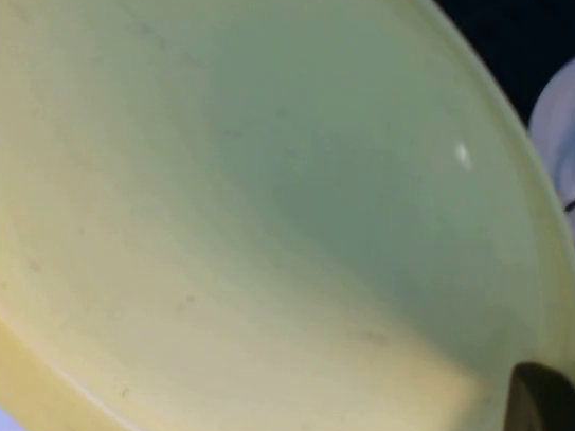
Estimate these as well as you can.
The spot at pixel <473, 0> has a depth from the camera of 0.482 m.
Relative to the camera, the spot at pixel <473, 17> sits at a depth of 0.477 m.
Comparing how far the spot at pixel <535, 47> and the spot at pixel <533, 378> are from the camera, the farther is the spot at pixel <535, 47>.
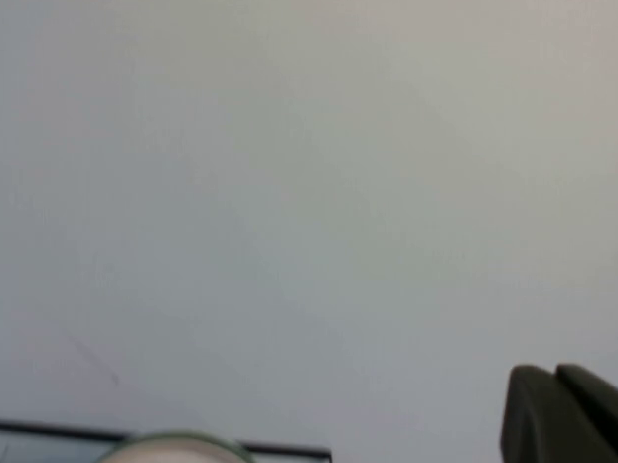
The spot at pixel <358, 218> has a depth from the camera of 0.449 m.
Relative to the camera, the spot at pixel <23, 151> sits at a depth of 0.420 m.
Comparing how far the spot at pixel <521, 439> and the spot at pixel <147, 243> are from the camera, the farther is the spot at pixel <147, 243>.
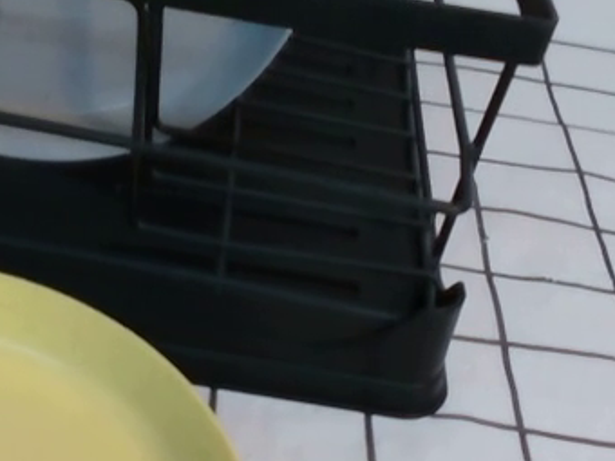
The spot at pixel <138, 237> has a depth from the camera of 0.363 m.
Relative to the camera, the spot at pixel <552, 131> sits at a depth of 0.511 m.
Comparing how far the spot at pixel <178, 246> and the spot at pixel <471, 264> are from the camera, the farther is the spot at pixel <471, 264>.
